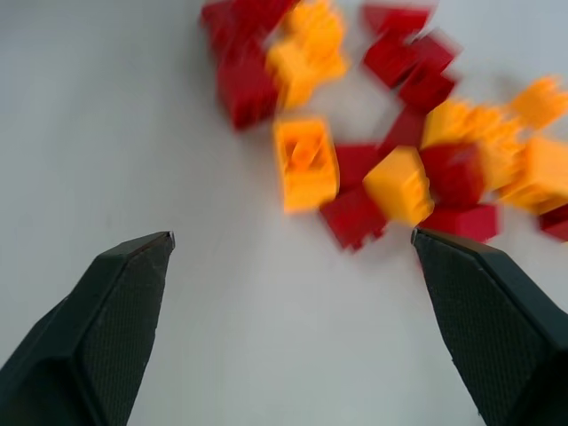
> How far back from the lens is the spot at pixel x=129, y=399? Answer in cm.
7.2 cm
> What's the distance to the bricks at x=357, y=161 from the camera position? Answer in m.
0.198 m
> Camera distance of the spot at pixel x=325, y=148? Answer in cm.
18.8 cm
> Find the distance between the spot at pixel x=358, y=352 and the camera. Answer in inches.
7.3 in
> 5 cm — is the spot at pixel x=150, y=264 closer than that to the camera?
no
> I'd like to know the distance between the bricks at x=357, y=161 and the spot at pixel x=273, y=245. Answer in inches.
2.6 in
